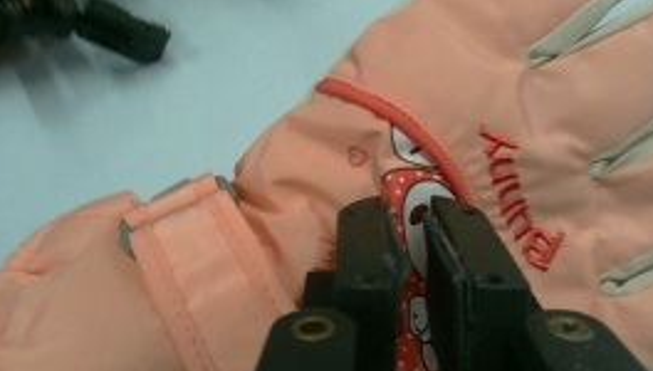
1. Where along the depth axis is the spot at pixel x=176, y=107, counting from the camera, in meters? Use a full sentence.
The spot at pixel x=176, y=107 is at a depth of 0.269 m.
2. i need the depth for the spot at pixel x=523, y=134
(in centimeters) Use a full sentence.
The range from the camera to the spot at pixel x=523, y=134 is 11.0 cm.
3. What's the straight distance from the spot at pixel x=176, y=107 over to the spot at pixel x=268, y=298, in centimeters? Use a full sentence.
The Euclidean distance from the spot at pixel x=176, y=107 to the spot at pixel x=268, y=298 measures 19.5 cm.
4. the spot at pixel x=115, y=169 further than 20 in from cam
No.
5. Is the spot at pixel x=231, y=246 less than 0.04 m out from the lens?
No.
